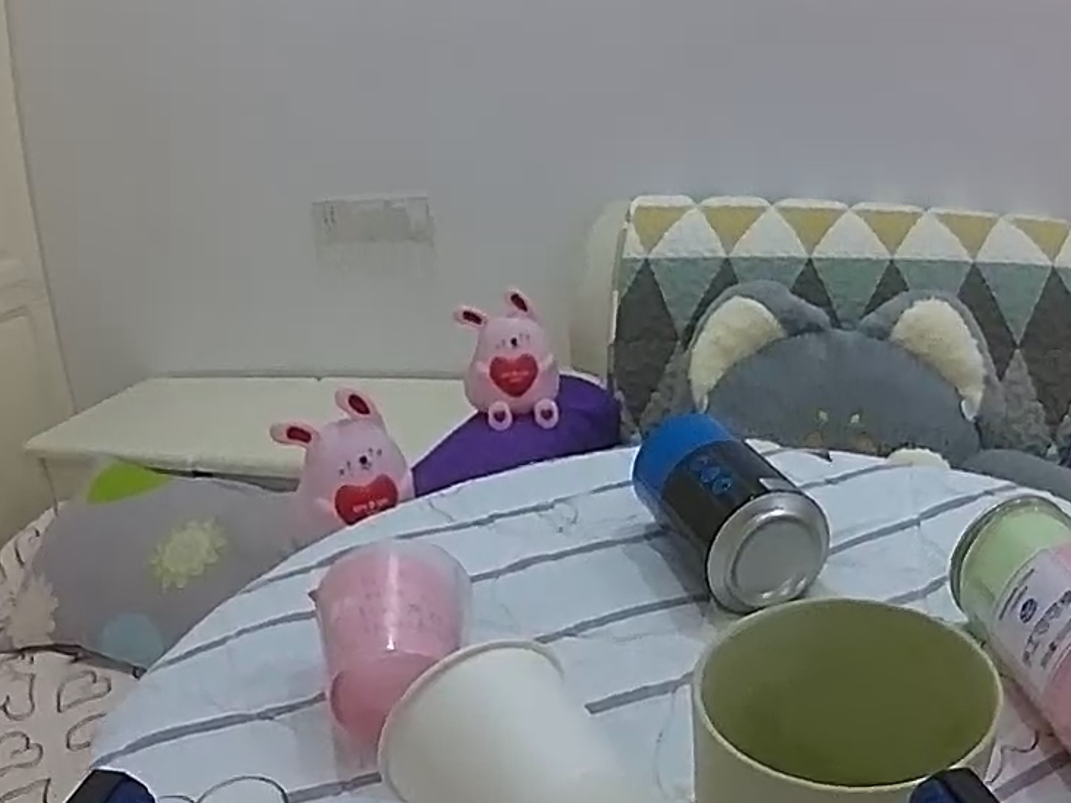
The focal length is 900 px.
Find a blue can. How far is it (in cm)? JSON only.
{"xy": [761, 540], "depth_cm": 40.2}
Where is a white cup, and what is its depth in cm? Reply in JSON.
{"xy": [492, 752], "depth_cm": 26.2}
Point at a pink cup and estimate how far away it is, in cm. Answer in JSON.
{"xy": [386, 600], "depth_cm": 35.4}
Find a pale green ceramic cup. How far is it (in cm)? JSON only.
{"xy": [825, 705], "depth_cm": 24.4}
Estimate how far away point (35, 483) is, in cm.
195.5
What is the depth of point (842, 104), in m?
1.133
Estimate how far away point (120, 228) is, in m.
1.747
